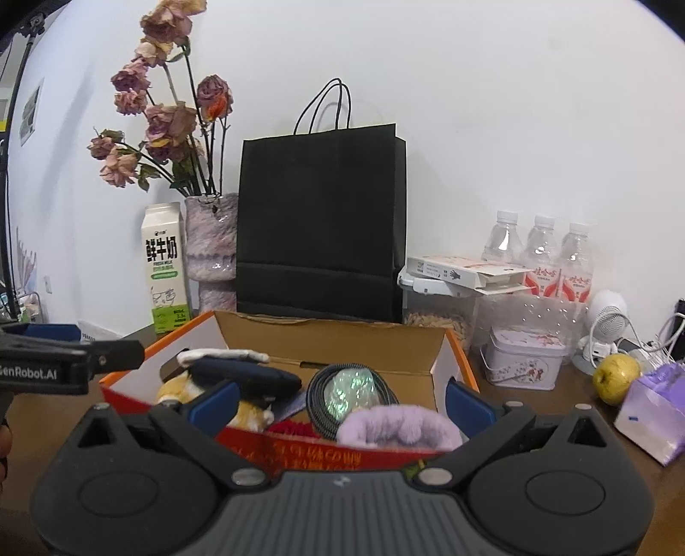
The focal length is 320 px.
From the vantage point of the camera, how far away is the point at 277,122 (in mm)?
512

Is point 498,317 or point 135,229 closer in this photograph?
point 498,317

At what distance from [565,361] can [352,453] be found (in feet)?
1.394

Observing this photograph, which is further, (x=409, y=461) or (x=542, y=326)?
(x=542, y=326)

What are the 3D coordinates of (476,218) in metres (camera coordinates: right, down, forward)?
(0.210, -0.142, 0.459)

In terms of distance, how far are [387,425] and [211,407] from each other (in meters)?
0.138

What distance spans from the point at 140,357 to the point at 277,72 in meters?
0.575

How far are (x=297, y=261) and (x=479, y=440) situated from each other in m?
0.413

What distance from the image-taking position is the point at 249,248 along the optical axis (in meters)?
0.476

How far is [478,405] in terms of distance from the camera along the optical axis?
102mm

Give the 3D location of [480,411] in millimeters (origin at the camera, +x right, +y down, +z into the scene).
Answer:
(48, 36, 100)

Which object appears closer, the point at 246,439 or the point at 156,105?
the point at 246,439

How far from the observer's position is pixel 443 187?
46.2cm

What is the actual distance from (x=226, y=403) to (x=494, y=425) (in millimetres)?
95

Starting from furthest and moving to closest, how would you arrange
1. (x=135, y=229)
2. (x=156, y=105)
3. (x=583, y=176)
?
(x=135, y=229) > (x=583, y=176) > (x=156, y=105)

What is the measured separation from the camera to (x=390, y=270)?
408 mm

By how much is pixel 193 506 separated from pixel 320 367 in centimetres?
38.7

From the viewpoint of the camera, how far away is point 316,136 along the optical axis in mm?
400

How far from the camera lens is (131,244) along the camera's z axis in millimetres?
727

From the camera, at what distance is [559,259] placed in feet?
1.331

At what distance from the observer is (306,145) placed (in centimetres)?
40.8

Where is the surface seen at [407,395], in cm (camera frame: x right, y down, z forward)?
(7.6, 10.4, 36.4)

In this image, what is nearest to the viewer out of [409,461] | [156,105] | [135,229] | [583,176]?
[409,461]
